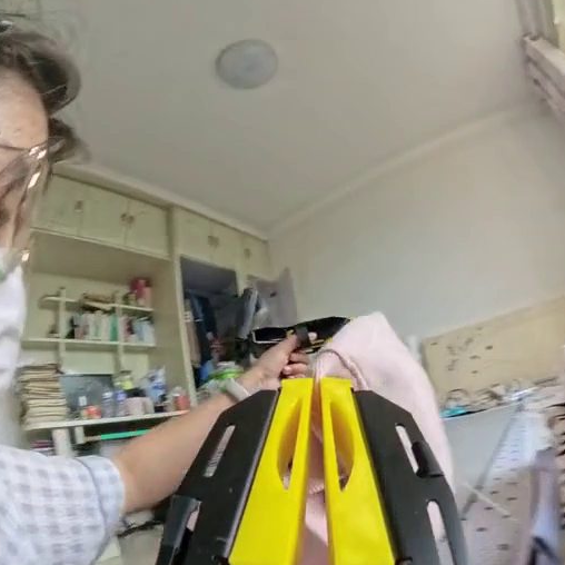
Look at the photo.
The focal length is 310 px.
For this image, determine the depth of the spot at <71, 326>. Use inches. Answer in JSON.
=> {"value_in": 104.3}
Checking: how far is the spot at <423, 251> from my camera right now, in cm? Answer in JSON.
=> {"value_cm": 296.9}
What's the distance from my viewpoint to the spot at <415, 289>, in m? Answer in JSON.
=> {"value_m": 2.919}
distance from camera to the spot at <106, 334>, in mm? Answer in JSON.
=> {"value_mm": 2778}
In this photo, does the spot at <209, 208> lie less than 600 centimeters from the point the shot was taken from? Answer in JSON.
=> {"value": true}
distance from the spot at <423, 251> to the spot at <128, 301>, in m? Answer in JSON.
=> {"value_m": 3.070}
